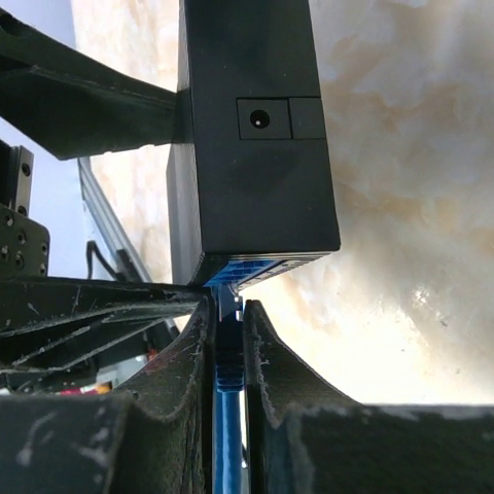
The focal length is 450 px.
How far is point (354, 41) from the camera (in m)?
0.145
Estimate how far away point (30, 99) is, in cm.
15.8
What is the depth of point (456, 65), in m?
0.116
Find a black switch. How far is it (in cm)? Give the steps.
Location: (265, 113)
Edge pixels: (239, 119), (290, 118)
Apparent size = √((290 - 239)² + (119 - 118)²) = 51 px
Physical size ≈ 1.0 cm
Distance from the camera = focal length × physical size / apparent size = 450 × 1.0 / 51 = 8.8 cm
